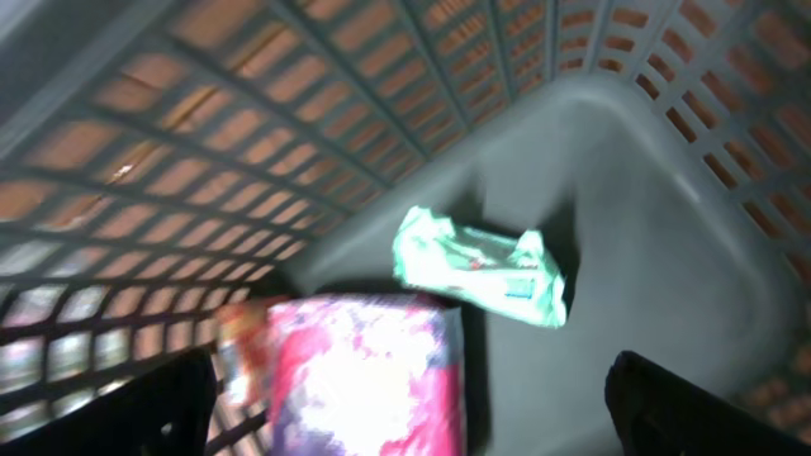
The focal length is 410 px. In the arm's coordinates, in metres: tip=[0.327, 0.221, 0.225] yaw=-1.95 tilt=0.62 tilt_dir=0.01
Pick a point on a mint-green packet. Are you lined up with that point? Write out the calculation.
Mint-green packet: at (477, 266)
Spot straight below the gripper: (483, 306)
Offset right in the picture ≈ 0.001 m
Offset up in the picture ≈ 0.028 m
Picture right, in the arm's axes = (cos(yaw), sin(yaw)) = (cos(-1.95), sin(-1.95)) = (-0.370, -0.929)
Picture up, in the arm's axes = (-sin(yaw), cos(yaw)) = (0.929, -0.370)
Move = offset right × picture right + offset up × picture up = 0.001 × (-0.370, -0.929) + 0.028 × (0.929, -0.370) = (0.026, -0.011) m
Target = tip + move = (0.327, 0.221) + (0.026, -0.011) = (0.353, 0.210) m
Distance to move = √(0.026² + (-0.011)²) = 0.028 m
Lined up (within 0.02 m)? 0.028 ≥ 0.02, so no
